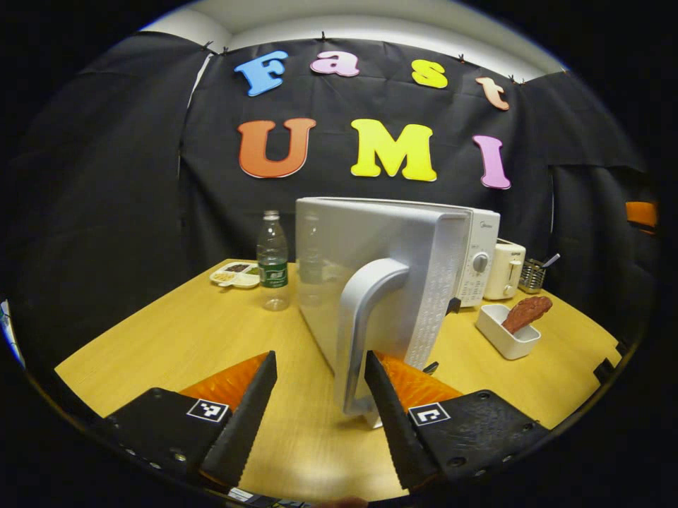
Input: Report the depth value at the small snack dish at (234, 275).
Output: 22.5 inches.
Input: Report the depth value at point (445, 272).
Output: 4.7 inches.
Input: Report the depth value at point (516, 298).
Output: 18.2 inches.
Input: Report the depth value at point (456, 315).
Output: 16.1 inches.
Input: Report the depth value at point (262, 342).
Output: 12.5 inches.
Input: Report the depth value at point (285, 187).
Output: 31.0 inches.
